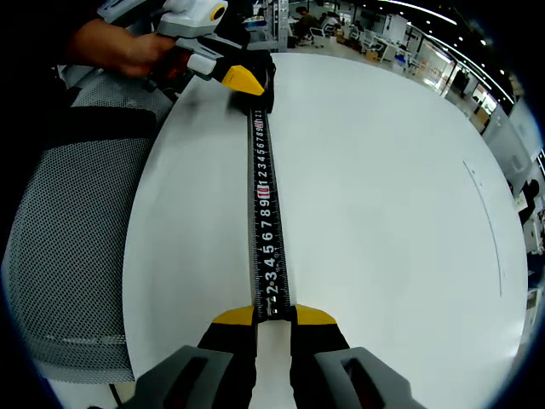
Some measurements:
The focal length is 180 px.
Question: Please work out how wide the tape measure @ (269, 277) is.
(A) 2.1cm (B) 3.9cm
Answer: A

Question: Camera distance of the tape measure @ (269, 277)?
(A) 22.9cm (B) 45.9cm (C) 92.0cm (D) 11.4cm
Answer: D

